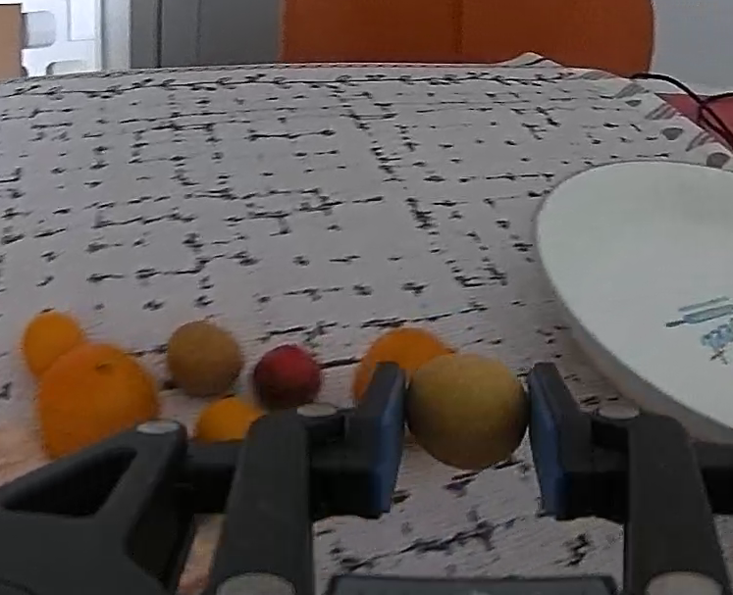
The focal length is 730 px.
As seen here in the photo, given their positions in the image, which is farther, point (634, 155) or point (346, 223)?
point (634, 155)

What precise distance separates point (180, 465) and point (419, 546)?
137mm

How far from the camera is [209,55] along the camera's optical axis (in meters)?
1.68

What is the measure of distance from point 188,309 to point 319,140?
165 mm

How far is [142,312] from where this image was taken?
0.919ft

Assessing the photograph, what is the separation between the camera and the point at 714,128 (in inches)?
19.85

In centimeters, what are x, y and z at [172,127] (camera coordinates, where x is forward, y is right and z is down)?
(41.1, -11.6, -9.6)

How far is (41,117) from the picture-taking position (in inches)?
16.22

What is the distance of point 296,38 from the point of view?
65.6 cm

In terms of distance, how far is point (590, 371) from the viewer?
281 millimetres

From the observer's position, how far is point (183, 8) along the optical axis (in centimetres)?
158.2

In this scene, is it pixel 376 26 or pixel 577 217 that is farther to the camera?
pixel 376 26

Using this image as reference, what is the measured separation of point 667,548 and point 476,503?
16.5cm

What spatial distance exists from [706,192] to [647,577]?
336 mm

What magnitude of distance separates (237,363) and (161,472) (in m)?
0.17

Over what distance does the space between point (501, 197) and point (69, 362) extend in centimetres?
24.6

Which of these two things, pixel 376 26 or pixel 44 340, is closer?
pixel 44 340

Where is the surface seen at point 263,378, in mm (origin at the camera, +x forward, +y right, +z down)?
(244, -35, 28)

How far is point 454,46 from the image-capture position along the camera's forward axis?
0.80 meters

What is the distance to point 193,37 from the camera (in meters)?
1.63

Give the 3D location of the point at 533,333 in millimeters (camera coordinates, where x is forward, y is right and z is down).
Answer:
(297, 69, 16)

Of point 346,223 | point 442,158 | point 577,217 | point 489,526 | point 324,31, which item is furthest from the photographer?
point 324,31

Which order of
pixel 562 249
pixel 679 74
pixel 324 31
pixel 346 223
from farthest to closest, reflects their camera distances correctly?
pixel 679 74, pixel 324 31, pixel 346 223, pixel 562 249
